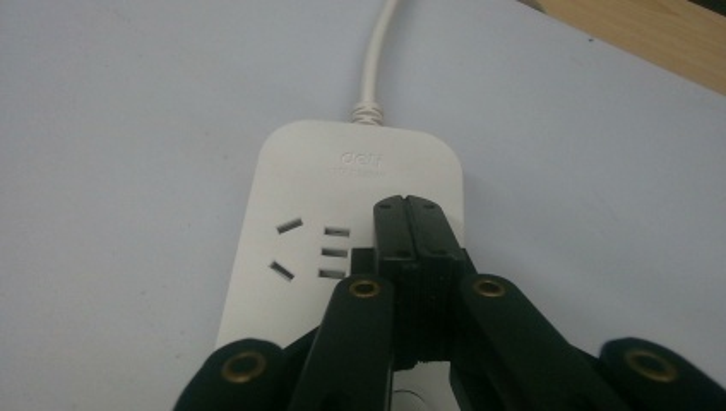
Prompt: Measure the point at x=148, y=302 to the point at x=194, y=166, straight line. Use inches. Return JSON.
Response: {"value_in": 2.2}

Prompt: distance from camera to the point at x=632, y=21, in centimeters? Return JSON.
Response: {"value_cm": 23.5}

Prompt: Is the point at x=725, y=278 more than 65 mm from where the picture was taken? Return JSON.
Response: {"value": true}

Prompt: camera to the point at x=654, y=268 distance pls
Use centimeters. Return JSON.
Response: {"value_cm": 15.0}

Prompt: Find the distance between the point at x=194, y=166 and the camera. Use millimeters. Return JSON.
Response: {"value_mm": 152}

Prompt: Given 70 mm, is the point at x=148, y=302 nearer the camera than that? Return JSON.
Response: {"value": false}

